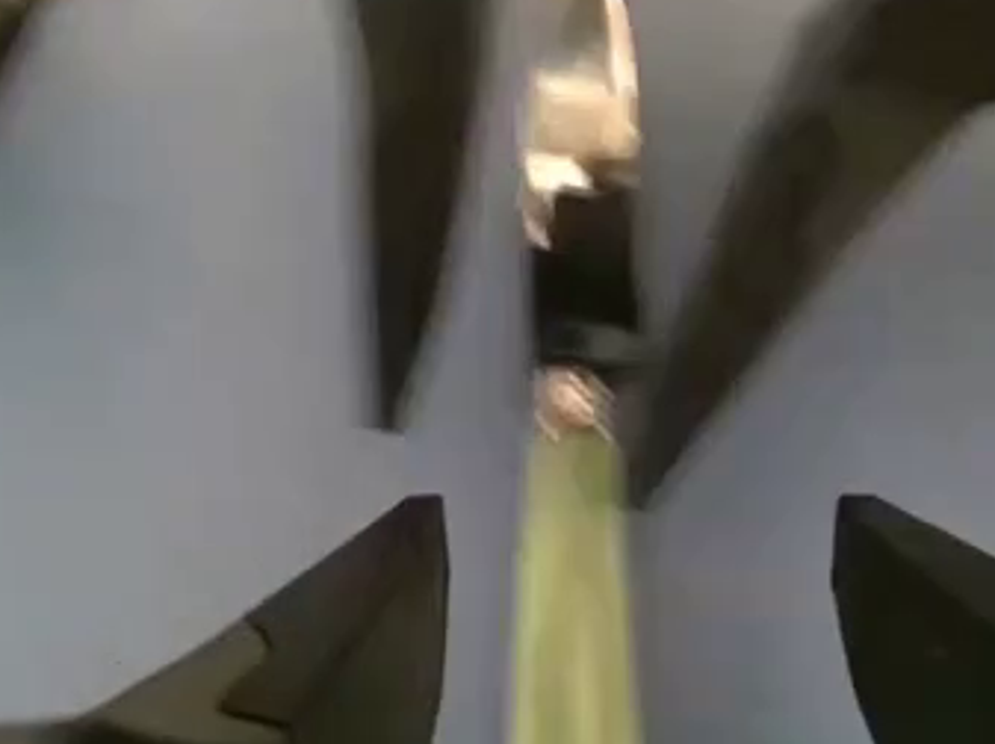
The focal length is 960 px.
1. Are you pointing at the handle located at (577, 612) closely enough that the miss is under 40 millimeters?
yes
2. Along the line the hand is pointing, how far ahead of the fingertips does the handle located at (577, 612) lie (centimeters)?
1.4 centimeters
